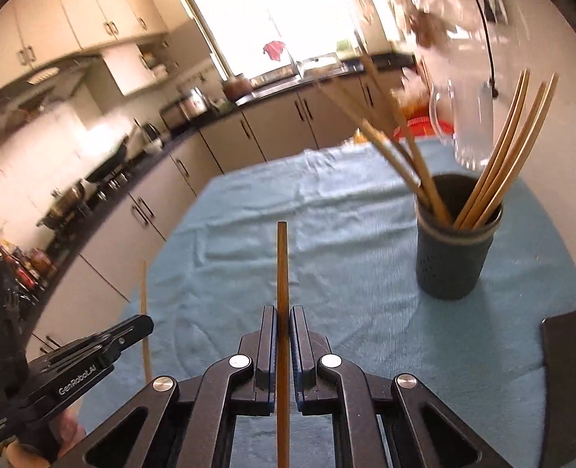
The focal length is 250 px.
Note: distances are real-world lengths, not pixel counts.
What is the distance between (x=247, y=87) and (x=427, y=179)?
1.854 metres

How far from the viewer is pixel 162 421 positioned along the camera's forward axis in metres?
0.044

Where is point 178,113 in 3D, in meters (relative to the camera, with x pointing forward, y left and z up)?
(1.407, 0.733, 0.839)

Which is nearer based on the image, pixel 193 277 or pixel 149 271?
pixel 193 277

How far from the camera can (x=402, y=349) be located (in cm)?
18.8

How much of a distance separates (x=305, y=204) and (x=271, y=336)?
328mm

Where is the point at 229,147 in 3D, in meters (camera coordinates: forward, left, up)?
(1.583, 0.395, 0.601)

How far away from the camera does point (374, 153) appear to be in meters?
0.459

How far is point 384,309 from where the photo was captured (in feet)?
0.742

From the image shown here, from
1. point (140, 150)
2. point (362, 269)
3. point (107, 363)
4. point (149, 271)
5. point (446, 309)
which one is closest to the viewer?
point (107, 363)

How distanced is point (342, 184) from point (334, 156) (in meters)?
0.123

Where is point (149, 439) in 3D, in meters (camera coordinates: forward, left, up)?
(0.037, 0.034, -0.050)

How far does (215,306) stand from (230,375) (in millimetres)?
255

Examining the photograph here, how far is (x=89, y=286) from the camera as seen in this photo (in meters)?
0.740

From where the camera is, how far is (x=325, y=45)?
56.95 inches

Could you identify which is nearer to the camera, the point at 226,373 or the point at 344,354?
the point at 226,373

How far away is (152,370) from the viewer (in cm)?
25.1

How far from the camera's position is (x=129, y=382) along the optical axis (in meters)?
0.241

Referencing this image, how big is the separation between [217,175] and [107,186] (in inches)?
31.95

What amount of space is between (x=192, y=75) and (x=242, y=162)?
3.372 feet

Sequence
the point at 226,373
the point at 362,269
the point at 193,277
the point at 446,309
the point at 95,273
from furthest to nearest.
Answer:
1. the point at 95,273
2. the point at 193,277
3. the point at 362,269
4. the point at 446,309
5. the point at 226,373

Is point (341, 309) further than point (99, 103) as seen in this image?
No

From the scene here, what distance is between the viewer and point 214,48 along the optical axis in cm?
156.2
